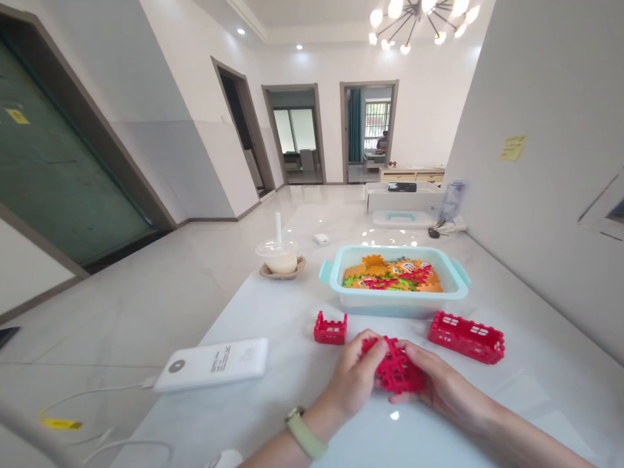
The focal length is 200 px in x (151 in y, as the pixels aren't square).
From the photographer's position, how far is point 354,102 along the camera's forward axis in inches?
223.38

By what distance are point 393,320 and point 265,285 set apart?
32.1cm

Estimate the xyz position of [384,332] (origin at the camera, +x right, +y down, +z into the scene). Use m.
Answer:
(0.136, 0.244, 0.369)

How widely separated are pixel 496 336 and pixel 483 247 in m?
0.41

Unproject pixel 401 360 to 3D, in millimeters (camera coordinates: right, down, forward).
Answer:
(119, 222, 257)

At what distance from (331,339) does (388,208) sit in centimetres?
78.4

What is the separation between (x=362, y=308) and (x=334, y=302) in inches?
3.15

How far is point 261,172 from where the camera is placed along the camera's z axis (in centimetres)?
408.3

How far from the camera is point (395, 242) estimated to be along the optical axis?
3672 mm

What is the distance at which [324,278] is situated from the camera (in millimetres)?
409

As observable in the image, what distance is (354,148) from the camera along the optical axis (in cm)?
628.6

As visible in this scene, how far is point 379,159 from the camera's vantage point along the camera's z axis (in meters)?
4.67

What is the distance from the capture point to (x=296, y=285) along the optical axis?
1.749ft

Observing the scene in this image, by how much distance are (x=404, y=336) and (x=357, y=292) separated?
0.14 metres

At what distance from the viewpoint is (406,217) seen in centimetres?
84.9

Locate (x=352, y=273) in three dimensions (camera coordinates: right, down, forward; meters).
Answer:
(0.095, 0.123, 0.473)

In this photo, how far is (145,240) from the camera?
2.93 m
